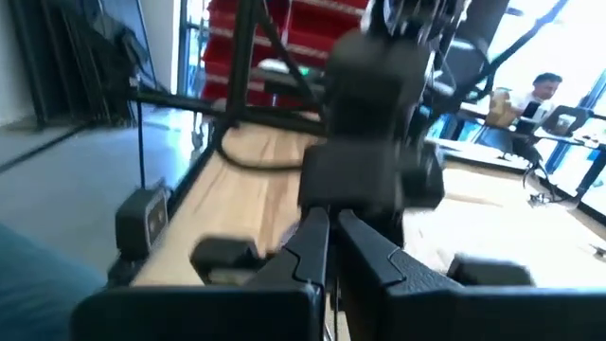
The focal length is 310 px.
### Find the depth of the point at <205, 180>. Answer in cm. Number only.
42.7

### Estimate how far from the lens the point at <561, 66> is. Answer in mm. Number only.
3082

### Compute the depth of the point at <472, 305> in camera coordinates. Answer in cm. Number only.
3.4

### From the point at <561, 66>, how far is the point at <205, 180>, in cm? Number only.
397.9

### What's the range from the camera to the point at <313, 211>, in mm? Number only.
102

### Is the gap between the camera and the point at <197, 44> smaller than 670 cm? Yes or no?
yes

